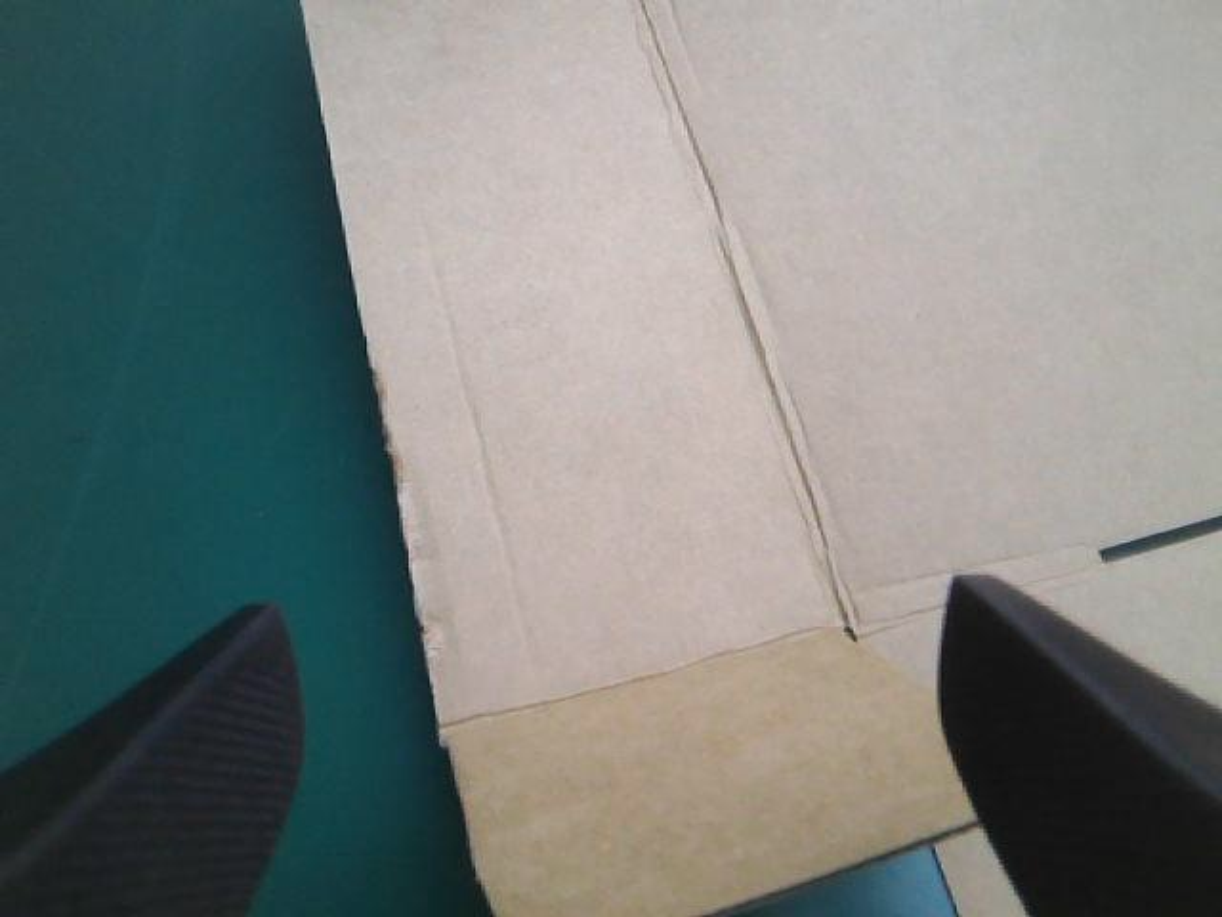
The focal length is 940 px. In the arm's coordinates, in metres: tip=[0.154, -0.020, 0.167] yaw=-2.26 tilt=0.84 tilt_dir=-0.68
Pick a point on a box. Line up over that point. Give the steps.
Box: at (575, 383)
Where the gripper would land: (623, 766)
Error right in the image ≈ -0.009 m
Error up in the image ≈ 0.099 m
Image right, in the arm's axes = (cos(yaw), sin(yaw)) = (cos(-2.26), sin(-2.26)) = (-0.636, -0.772)
Image up, in the arm's axes = (-sin(yaw), cos(yaw)) = (0.772, -0.636)
Move = error right × image right + error up × image up = -0.009 × (-0.636, -0.772) + 0.099 × (0.772, -0.636) = (0.082, -0.056) m
Goal = tip + move = (0.154, -0.020) + (0.082, -0.056) = (0.236, -0.076) m
Distance to move = √(0.082² + (-0.056)²) = 0.099 m
Lined up before moving (within 0.02 m)? 0.099 ≥ 0.02, so no
